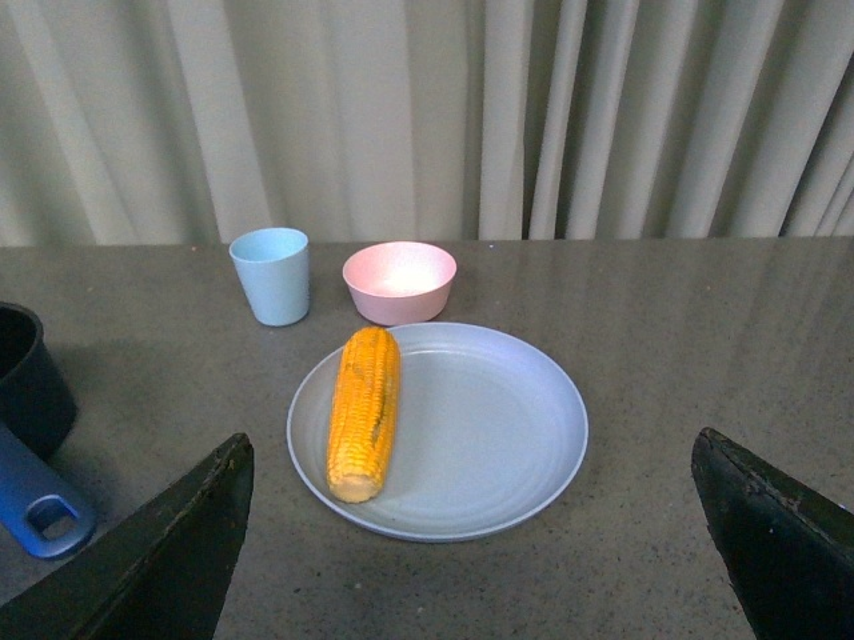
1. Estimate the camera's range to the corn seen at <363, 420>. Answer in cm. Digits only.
36.7
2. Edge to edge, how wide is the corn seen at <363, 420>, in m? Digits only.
0.046
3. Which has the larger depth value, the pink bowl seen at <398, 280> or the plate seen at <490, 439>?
pink bowl
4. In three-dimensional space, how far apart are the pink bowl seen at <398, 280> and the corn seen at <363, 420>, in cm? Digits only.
26.3
